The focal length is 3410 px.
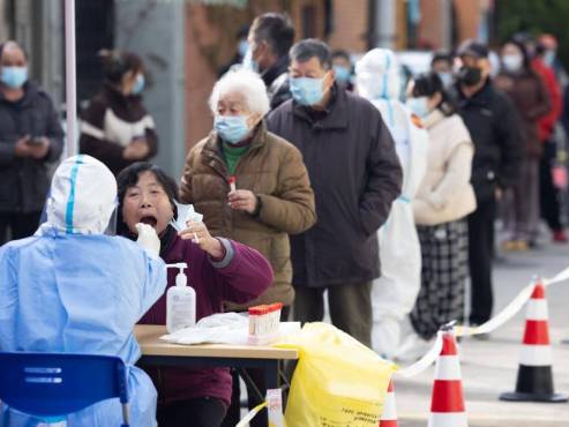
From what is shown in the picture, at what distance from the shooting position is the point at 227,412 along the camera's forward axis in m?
14.5

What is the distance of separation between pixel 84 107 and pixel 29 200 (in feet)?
9.13

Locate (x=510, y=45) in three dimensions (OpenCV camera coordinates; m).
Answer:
(2.40, -1.78, 36.21)

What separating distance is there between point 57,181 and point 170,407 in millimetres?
1373

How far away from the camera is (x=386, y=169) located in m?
18.0

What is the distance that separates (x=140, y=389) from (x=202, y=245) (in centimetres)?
154

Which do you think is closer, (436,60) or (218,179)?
(218,179)

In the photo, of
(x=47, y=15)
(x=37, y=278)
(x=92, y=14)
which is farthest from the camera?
(x=92, y=14)

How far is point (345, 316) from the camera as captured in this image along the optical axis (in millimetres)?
17915

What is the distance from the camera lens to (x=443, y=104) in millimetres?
22583

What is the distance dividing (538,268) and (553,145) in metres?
5.66

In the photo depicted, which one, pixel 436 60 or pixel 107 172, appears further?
pixel 436 60

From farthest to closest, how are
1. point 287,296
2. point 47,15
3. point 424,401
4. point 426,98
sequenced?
point 47,15
point 426,98
point 424,401
point 287,296

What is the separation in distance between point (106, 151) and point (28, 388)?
13144mm

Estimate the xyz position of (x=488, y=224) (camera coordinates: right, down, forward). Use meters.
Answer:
(1.46, 0.08, 24.43)

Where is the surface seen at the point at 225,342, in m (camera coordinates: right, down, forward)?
(-0.21, 0.46, 12.22)

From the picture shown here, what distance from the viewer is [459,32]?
7852cm

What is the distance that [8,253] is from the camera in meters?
11.6

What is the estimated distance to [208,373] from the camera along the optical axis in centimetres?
1299

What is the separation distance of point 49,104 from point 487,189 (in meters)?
3.35

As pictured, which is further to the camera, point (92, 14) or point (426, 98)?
point (92, 14)

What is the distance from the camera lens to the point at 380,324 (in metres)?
21.0

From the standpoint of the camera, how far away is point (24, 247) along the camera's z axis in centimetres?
1165
